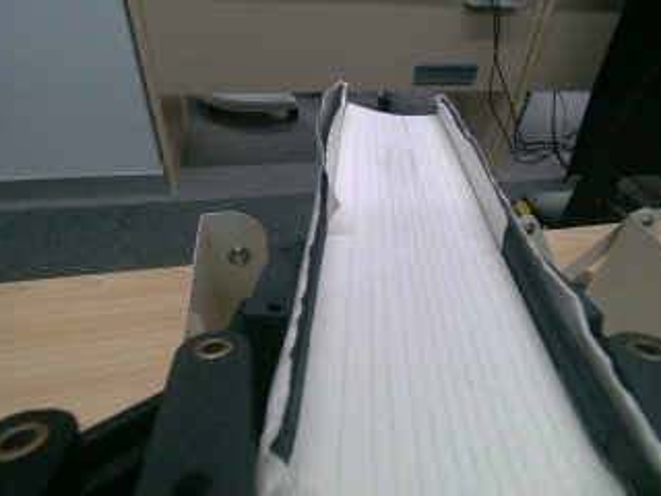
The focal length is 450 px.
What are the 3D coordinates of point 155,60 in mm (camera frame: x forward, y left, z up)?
(1263, 482, 519)

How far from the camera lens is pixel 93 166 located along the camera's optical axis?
1.402m

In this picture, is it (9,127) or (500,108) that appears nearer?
(9,127)

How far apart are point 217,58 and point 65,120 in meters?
0.466

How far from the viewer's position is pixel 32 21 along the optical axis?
113.8 centimetres

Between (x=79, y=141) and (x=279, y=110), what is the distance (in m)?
0.834

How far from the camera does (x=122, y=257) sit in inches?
49.49

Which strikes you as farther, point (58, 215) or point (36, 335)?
point (58, 215)

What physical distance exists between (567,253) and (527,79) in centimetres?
129.3

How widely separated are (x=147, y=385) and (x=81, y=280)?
0.123 meters

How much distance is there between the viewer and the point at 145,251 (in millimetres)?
1280

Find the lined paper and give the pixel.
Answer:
(432,311)

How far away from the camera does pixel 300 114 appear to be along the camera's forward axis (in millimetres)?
1974

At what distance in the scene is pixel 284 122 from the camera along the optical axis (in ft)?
6.236

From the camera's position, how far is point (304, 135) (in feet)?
6.004

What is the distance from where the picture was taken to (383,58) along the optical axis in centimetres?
138.6

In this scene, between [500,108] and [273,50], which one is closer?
[273,50]

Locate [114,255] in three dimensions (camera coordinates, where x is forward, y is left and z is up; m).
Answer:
(1.260, 0.591, -0.020)
